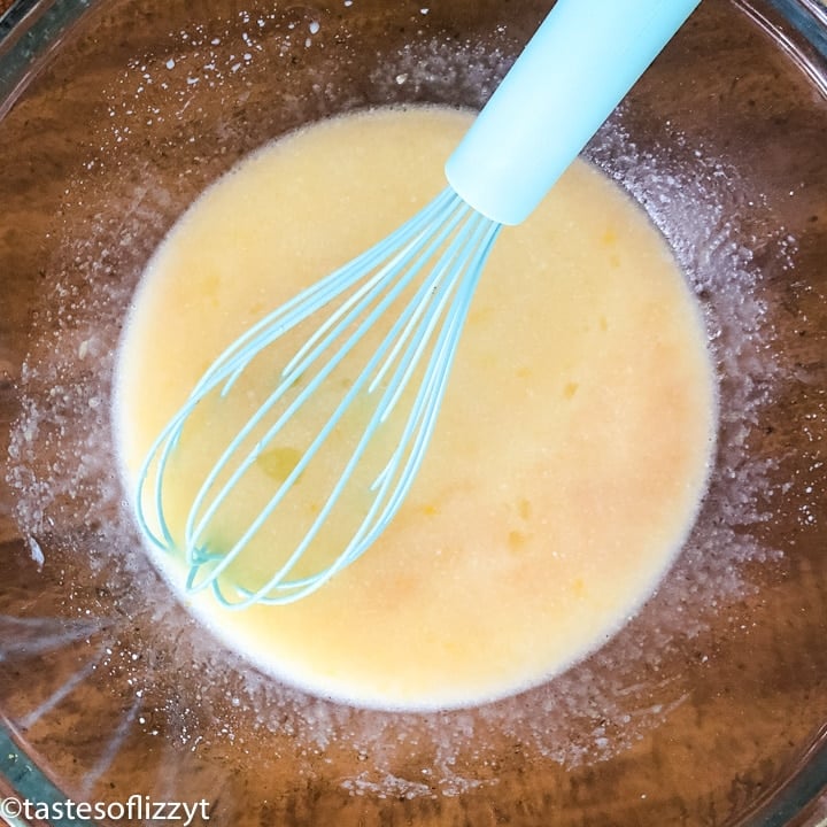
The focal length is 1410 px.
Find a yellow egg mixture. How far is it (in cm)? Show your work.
Pixel: (507, 434)
Edges: (254, 159), (612, 632)
Size in the image = √((612 − 254)² + (632 − 159)²) = 593 px
Actual size ≈ 16.2 cm
Distance = focal length × actual size / size in the image = 1410 × 16.2 / 593 = 38.5 cm
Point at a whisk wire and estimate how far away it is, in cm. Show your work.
Pixel: (383, 366)
Edges: (190, 590), (472, 211)
Size in the image = √((472 − 190)² + (590 − 211)²) = 472 px
Actual size ≈ 11.5 cm
Distance = focal length × actual size / size in the image = 1410 × 11.5 / 472 = 34.4 cm
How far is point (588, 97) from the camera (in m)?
0.290
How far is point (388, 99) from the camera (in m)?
0.385
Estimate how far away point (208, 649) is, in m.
0.388
